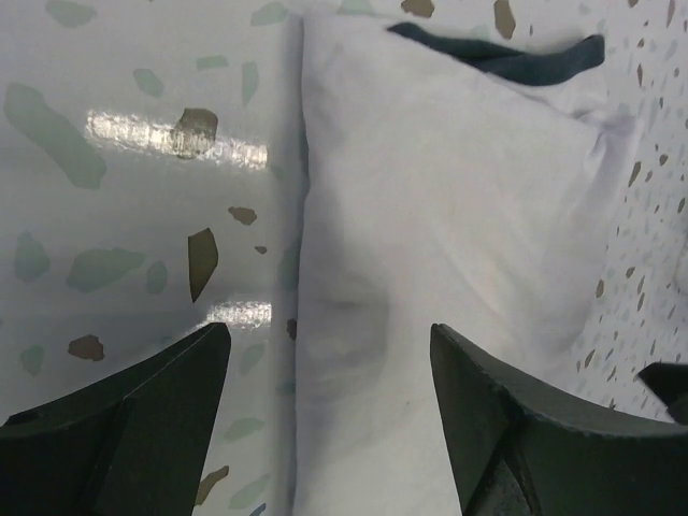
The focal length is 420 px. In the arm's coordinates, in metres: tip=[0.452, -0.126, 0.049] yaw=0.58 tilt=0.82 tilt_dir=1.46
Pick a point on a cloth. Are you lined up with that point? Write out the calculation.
Cloth: at (462, 201)
Where the gripper would land if lowered vertically: (281, 302)
Error right in the image ≈ 0.103 m
Error up in the image ≈ 0.039 m
Image right, in the arm's axes = (cos(yaw), sin(yaw)) = (cos(0.58), sin(0.58)) = (0.836, 0.548)
Image up, in the arm's axes = (-sin(yaw), cos(yaw)) = (-0.548, 0.836)
Move = error right · image right + error up · image up = 0.103 · (0.836, 0.548) + 0.039 · (-0.548, 0.836) = (0.065, 0.089) m
New position = tip + move = (0.452, -0.126) + (0.065, 0.089) = (0.517, -0.037) m
Length of the move = √(0.065² + 0.089²) = 0.110 m
Lined up (within 0.02 m)? 0.110 ≥ 0.02, so no
